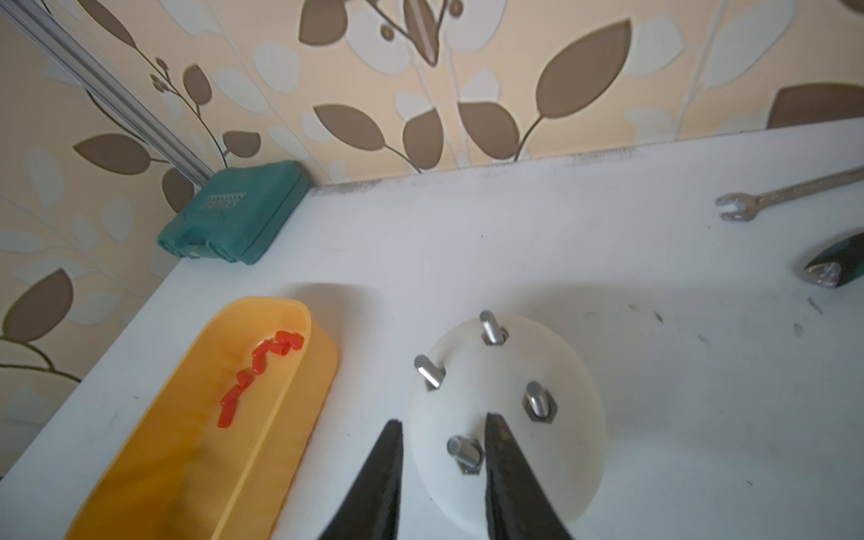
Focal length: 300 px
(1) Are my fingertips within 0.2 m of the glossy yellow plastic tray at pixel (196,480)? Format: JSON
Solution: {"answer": false}
